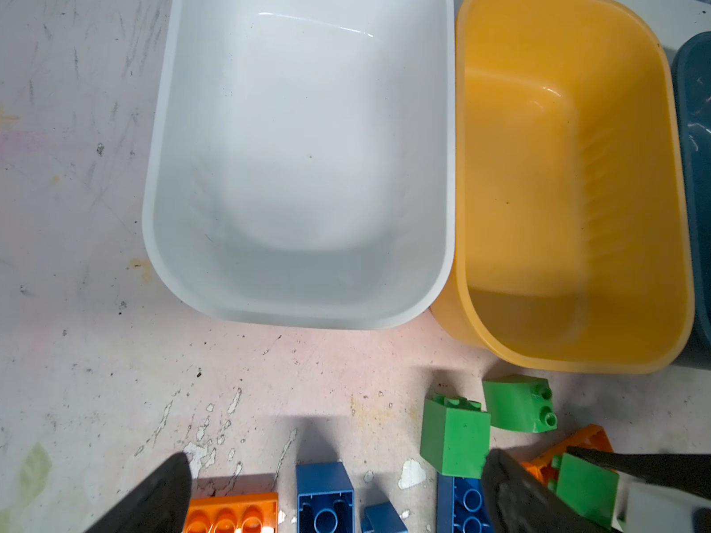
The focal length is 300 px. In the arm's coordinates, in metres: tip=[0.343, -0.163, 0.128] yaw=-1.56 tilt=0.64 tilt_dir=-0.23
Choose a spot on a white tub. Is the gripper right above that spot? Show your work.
White tub: at (297, 209)
Spot straight below the gripper: (304, 392)
Gap right in the image ≈ -0.008 m
Gap up in the image ≈ 0.122 m
Image right, in the arm's axes = (cos(yaw), sin(yaw)) = (cos(-1.56), sin(-1.56)) = (0.011, -1.000)
Image up, in the arm's axes = (-sin(yaw), cos(yaw)) = (1.000, 0.011)
Move = gap right × image right + gap up × image up = -0.008 × (0.011, -1.000) + 0.122 × (1.000, 0.011) = (0.122, 0.009) m
Target = tip + move = (0.343, -0.163) + (0.122, 0.009) = (0.465, -0.154) m
Distance to move = √(0.122² + 0.009²) = 0.122 m
Lined up (within 0.02 m)? 0.122 ≥ 0.02, so no
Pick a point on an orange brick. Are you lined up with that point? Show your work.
Orange brick: at (226, 513)
Spot straight below the gripper: (304, 392)
Gap right in the image ≈ -0.047 m
Gap up in the image ≈ -0.063 m
Image right, in the arm's axes = (cos(yaw), sin(yaw)) = (cos(-1.56), sin(-1.56)) = (0.011, -1.000)
Image up, in the arm's axes = (-sin(yaw), cos(yaw)) = (1.000, 0.011)
Move = gap right × image right + gap up × image up = -0.047 × (0.011, -1.000) + (-0.063) × (1.000, 0.011) = (-0.064, 0.046) m
Target = tip + move = (0.343, -0.163) + (-0.064, 0.046) = (0.279, -0.117) m
Distance to move = √((-0.064)² + 0.046²) = 0.079 m
Lined up (within 0.02 m)? 0.079 ≥ 0.02, so no
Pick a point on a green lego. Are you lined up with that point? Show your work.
Green lego: at (457, 426)
Spot straight below the gripper: (304, 392)
Gap right in the image ≈ 0.094 m
Gap up in the image ≈ -0.017 m
Image right, in the arm's axes = (cos(yaw), sin(yaw)) = (cos(-1.56), sin(-1.56)) = (0.011, -1.000)
Image up, in the arm's axes = (-sin(yaw), cos(yaw)) = (1.000, 0.011)
Move = gap right × image right + gap up × image up = 0.094 × (0.011, -1.000) + (-0.017) × (1.000, 0.011) = (-0.016, -0.094) m
Target = tip + move = (0.343, -0.163) + (-0.016, -0.094) = (0.327, -0.257) m
Distance to move = √((-0.016)² + (-0.094)²) = 0.095 m
Lined up (within 0.02 m)? 0.095 ≥ 0.02, so no
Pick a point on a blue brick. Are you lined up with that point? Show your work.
Blue brick: at (324, 487)
Spot straight below the gripper: (304, 392)
Gap right in the image ≈ 0.010 m
Gap up in the image ≈ -0.045 m
Image right, in the arm's axes = (cos(yaw), sin(yaw)) = (cos(-1.56), sin(-1.56)) = (0.011, -1.000)
Image up, in the arm's axes = (-sin(yaw), cos(yaw)) = (1.000, 0.011)
Move = gap right × image right + gap up × image up = 0.010 × (0.011, -1.000) + (-0.045) × (1.000, 0.011) = (-0.045, -0.010) m
Target = tip + move = (0.343, -0.163) + (-0.045, -0.010) = (0.298, -0.173) m
Distance to move = √((-0.045)² + (-0.010)²) = 0.046 m
Lined up (within 0.02 m)? 0.046 ≥ 0.02, so no
